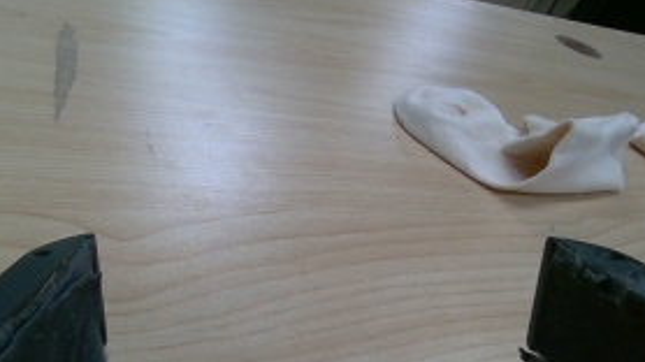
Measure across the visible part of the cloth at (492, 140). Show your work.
True size ~ 12.3 cm
Edge pixels: (405, 127), (621, 160)
Size in pixels = sqrt((621 - 405)**2 + (160 - 127)**2) = 219 px
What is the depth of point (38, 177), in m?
0.169
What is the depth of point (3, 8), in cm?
24.5
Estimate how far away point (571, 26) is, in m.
0.559
